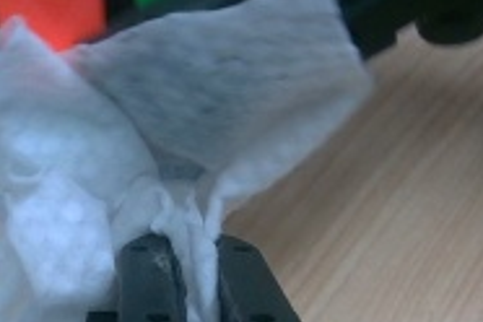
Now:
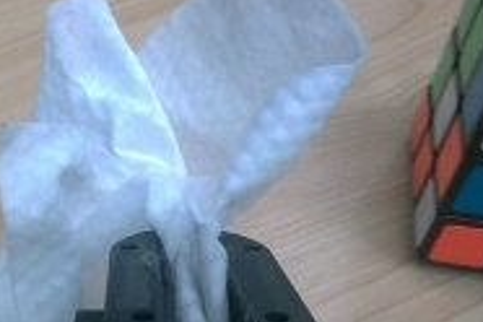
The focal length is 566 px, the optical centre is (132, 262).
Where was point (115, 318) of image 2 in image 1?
on the gripper
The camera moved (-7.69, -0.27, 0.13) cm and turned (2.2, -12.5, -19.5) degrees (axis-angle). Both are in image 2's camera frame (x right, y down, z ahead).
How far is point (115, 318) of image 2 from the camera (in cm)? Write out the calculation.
In image 1: it moves with the camera, so can't triangulate
Depth ≈ 8.0 cm
